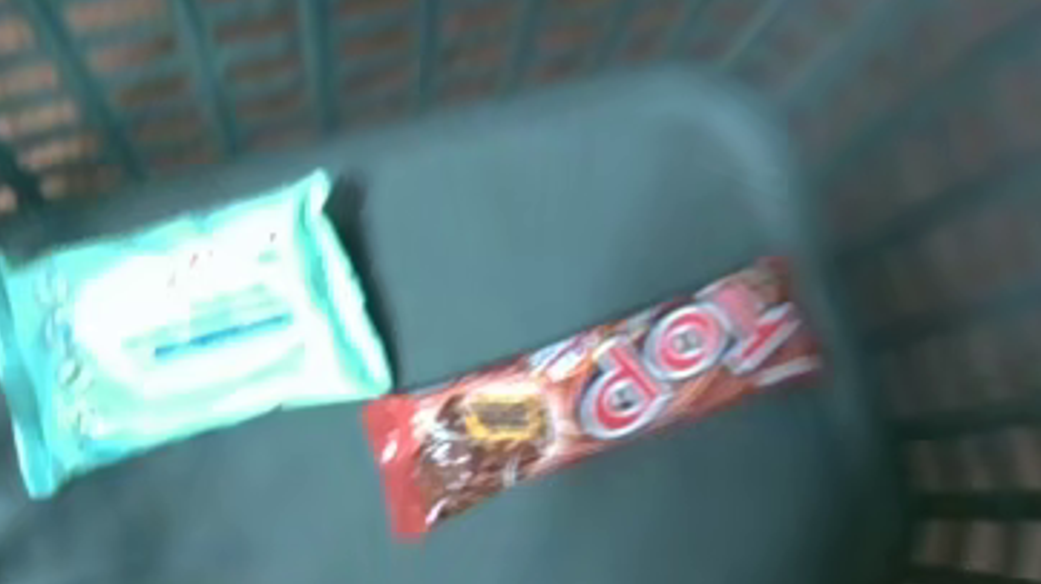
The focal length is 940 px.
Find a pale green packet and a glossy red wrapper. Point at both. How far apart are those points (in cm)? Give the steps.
Pale green packet: at (173, 329), depth: about 32.2 cm
Glossy red wrapper: at (665, 366), depth: about 34.6 cm
Gap in the image plane: about 17.6 cm
Depth gap = 34.6 - 32.2 = 2.4 cm
Distance = sqrt(gap in the image plane^2 + depth gap^2) = sqrt(17.6^2 + 2.4^2) = 17.8 cm
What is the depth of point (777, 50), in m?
0.347
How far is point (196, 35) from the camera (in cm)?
27.1
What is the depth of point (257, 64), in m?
0.296
